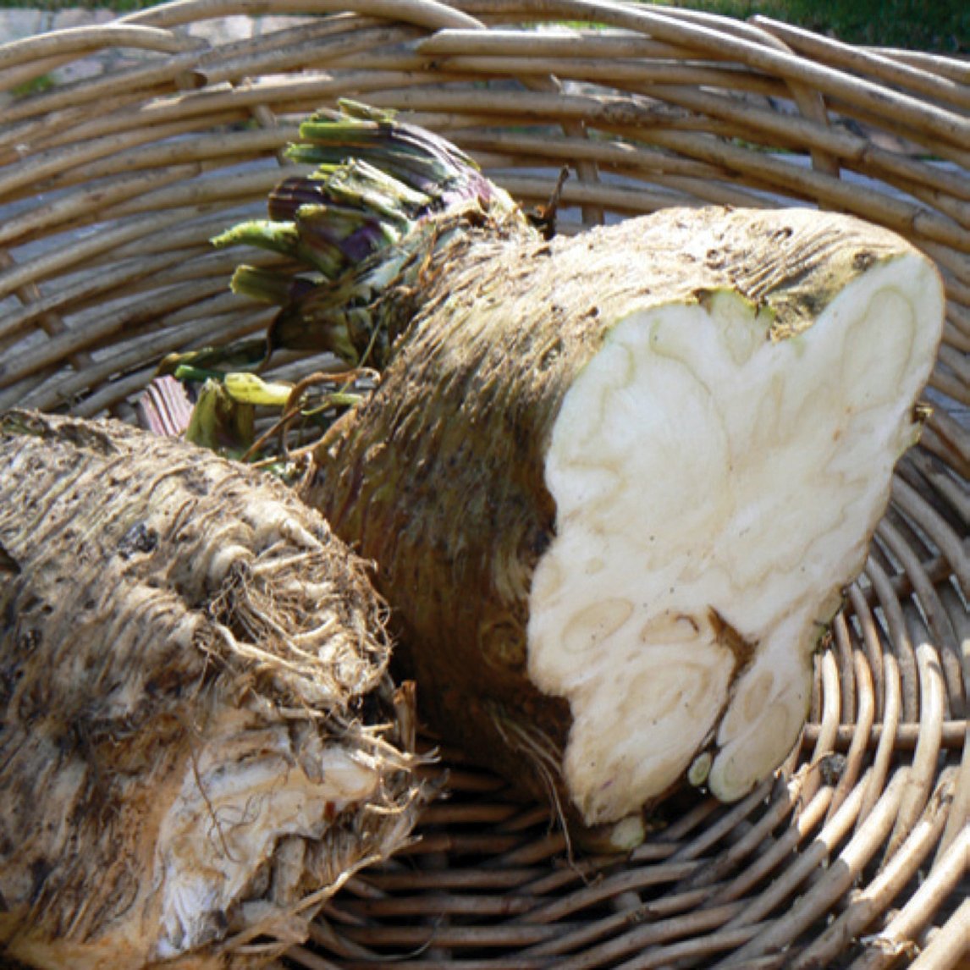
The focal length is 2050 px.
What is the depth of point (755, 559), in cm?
52.2
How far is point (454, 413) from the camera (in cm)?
50.8
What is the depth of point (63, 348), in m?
0.70
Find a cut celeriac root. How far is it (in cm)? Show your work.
Location: (598, 455)
Endpoints: (343, 118), (802, 723)
Apparent size = √((802 - 343)² + (723 - 118)²) = 759 px
Physical size ≈ 19.0 cm
Depth = focal length · physical size / apparent size = 2050 · 19.0 / 759 = 51.3 cm
